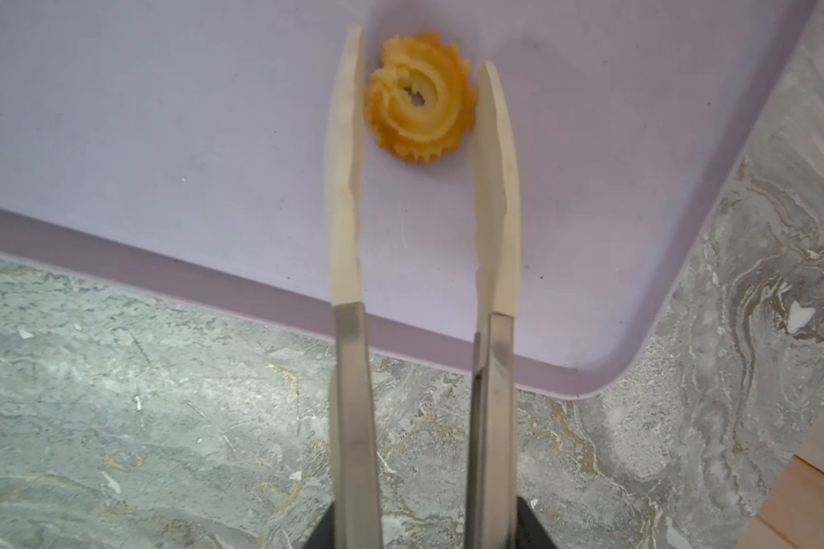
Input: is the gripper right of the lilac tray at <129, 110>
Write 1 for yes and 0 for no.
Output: 1
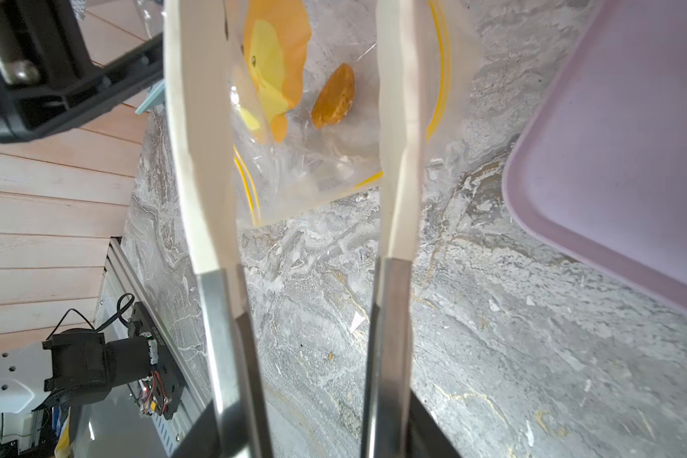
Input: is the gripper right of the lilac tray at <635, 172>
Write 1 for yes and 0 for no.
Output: 0
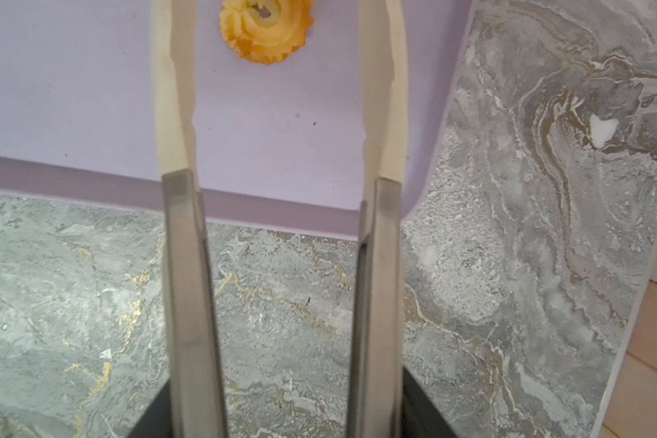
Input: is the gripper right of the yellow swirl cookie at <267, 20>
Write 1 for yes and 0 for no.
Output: 1
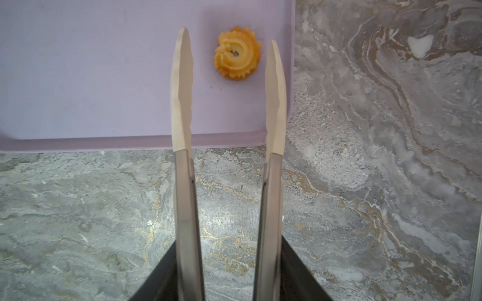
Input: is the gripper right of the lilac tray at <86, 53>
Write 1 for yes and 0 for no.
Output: 1
